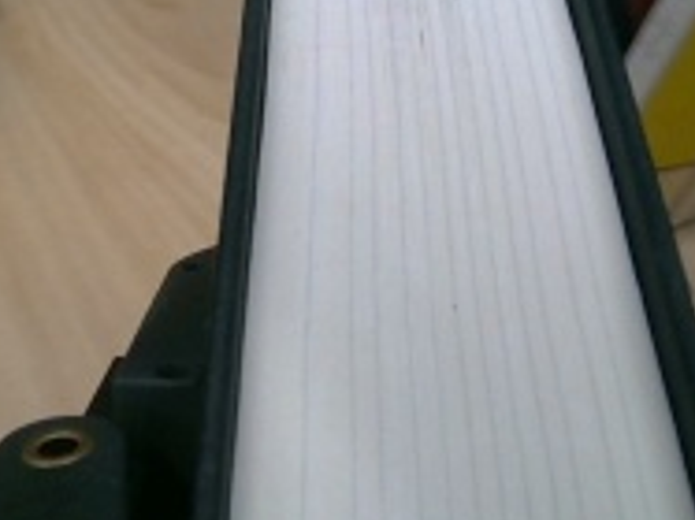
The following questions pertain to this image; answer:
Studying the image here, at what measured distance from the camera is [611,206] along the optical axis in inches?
3.16

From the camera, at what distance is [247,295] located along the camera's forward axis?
0.241ft

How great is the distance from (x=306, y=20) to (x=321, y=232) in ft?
0.09

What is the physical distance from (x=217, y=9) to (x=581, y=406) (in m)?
0.36

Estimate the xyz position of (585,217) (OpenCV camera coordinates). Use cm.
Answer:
(2.3, -0.4, 7.9)

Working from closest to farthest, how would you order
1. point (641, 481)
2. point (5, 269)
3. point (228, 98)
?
1. point (641, 481)
2. point (5, 269)
3. point (228, 98)

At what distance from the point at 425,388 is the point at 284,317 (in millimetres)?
14

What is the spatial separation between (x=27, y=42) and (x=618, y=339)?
0.36m

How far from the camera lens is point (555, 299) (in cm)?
7.5

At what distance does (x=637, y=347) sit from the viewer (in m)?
0.07

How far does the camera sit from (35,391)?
11.07 inches

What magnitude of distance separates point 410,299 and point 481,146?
2.0cm

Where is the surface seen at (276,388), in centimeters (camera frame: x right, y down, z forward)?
(-0.6, 1.1, 6.9)

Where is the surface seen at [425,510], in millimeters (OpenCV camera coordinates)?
(6, 20, 63)

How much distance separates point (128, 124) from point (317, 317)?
0.30 m

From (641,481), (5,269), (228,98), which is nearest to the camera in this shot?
(641,481)

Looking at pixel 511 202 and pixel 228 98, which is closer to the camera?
pixel 511 202

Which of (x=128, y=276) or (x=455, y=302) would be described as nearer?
(x=455, y=302)

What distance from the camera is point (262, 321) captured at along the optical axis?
72 millimetres

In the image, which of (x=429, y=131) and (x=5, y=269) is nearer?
(x=429, y=131)

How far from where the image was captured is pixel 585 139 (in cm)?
8.4

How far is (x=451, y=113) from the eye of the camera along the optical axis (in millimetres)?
86

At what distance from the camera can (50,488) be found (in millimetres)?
63
